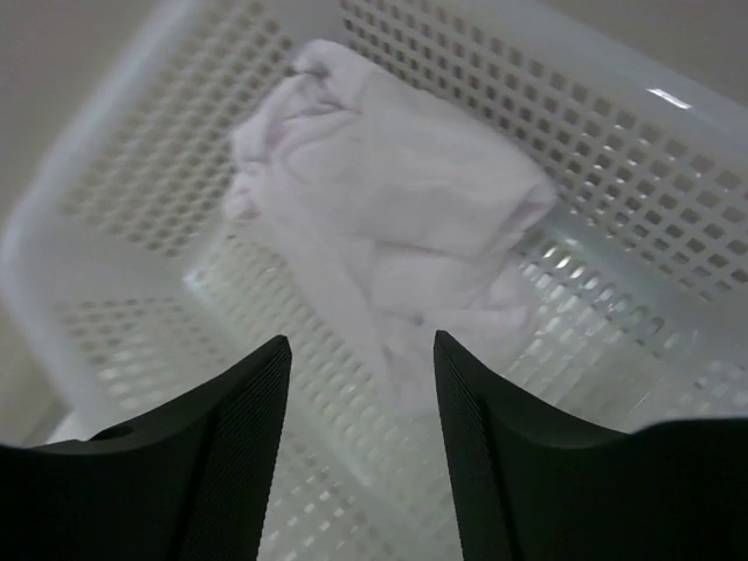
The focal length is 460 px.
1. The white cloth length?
approx. 0.219m
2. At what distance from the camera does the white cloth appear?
approx. 0.218m
